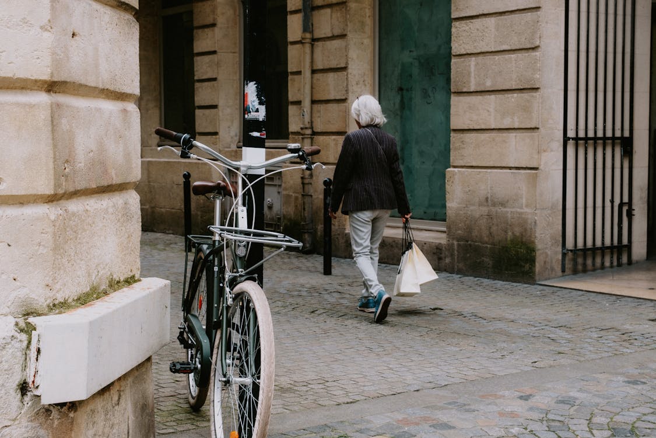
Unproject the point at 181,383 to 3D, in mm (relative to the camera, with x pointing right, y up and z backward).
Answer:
(-903, -1012, -5559)

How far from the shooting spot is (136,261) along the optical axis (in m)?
4.00

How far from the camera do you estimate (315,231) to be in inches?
487

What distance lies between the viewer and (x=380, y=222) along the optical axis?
8031 mm

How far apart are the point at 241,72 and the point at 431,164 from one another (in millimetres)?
4489

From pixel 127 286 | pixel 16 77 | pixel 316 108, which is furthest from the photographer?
pixel 316 108

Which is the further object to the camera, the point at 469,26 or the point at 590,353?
the point at 469,26

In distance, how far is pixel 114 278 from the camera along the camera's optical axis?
3.77m

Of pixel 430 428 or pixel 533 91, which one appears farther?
pixel 533 91

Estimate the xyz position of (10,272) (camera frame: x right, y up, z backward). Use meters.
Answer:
(-1.08, -0.18, -3.08)

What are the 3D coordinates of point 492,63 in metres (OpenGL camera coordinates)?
(1.80, 1.70, -9.88)

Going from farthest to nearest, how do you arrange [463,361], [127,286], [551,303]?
[551,303]
[463,361]
[127,286]

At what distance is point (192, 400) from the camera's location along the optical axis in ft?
16.1

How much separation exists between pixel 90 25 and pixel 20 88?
501 mm

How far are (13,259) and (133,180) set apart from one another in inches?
36.5

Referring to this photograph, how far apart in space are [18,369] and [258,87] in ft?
9.56

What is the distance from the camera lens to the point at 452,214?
10.4 metres

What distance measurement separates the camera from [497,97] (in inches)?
388

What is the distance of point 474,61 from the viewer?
10086 mm

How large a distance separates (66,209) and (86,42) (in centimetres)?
65

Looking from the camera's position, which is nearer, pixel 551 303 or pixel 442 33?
pixel 551 303

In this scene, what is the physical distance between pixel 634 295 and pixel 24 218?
686 centimetres

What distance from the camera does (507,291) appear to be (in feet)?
30.2
